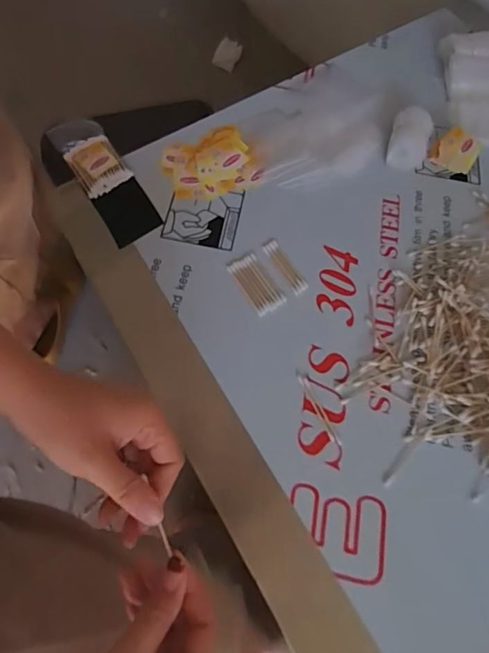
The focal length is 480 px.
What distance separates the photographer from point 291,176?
0.610 m

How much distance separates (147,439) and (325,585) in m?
0.241

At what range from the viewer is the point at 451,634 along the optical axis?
500 mm

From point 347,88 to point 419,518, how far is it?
55.1 centimetres

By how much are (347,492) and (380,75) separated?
22.16 inches

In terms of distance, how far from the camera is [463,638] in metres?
0.498

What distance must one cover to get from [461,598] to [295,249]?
0.369 metres

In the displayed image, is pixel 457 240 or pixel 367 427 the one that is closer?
pixel 367 427

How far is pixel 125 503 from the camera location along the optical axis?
0.352 metres

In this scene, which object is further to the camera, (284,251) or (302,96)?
(302,96)

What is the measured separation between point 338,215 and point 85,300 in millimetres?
656

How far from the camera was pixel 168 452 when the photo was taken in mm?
378

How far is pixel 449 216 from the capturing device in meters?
0.614

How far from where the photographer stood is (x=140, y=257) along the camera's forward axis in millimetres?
577

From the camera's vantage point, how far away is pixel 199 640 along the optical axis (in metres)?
0.342

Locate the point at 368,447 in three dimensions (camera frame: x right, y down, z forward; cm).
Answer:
(12.8, 11.4, 53.6)

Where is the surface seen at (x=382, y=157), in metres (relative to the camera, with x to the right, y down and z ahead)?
(0.190, -0.234, 0.623)

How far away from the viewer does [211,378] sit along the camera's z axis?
1.847ft

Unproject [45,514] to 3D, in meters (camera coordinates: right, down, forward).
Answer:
(-0.182, 0.162, 0.499)

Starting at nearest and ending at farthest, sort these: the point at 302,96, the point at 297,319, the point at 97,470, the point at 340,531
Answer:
1. the point at 97,470
2. the point at 340,531
3. the point at 297,319
4. the point at 302,96

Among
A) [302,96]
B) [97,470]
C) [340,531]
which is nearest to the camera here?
[97,470]

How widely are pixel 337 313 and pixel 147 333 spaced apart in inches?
8.60

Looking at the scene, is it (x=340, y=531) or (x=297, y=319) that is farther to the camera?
(x=297, y=319)
